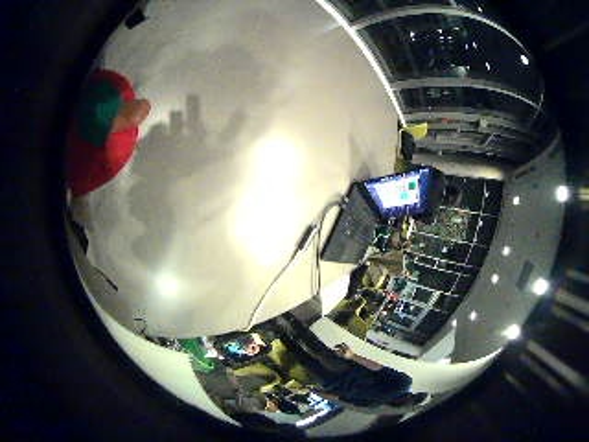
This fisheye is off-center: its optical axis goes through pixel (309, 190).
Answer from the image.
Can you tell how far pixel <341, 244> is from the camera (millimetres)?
412 millimetres
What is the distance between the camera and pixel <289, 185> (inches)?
10.4 inches
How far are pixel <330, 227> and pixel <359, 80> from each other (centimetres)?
51.9 centimetres
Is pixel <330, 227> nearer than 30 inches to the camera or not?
yes
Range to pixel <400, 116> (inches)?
96.0 inches
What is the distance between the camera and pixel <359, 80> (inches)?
16.2 inches
